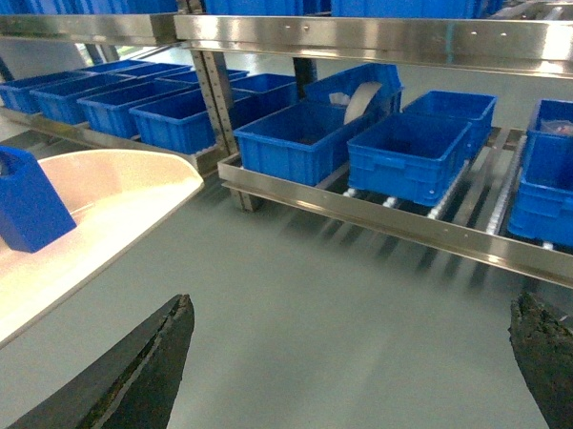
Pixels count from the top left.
jaw tips to the tray at [115, 186] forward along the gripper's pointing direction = 273 millimetres
side offset from the gripper to the tray at [115, 186] = left by 217 millimetres
